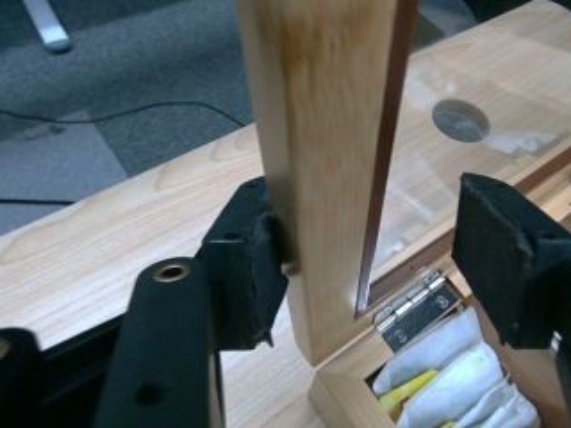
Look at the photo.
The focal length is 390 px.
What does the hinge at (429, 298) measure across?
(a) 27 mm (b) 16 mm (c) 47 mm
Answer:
(b) 16 mm
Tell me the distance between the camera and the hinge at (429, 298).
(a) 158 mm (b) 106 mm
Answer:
(a) 158 mm
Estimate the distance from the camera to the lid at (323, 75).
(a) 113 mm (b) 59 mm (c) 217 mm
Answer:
(b) 59 mm
